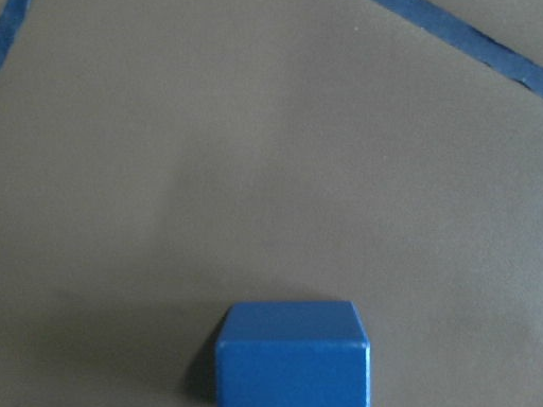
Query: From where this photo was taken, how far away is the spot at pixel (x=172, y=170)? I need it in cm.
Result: 20.4
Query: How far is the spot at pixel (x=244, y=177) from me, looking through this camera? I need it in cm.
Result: 20.3
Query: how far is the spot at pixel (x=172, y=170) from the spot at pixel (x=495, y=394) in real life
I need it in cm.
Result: 16.7
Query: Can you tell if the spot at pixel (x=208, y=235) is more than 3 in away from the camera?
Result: Yes.
